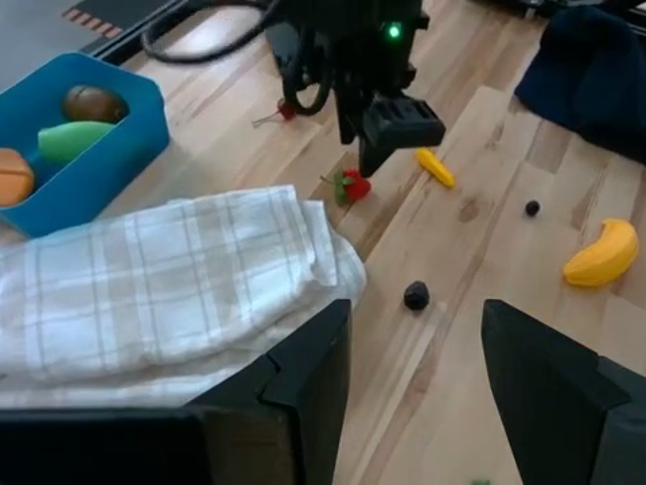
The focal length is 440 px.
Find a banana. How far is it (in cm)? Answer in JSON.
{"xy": [602, 262], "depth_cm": 40.0}
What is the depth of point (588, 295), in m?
0.417
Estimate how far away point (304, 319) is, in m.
0.342
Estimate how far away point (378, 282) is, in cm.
41.1
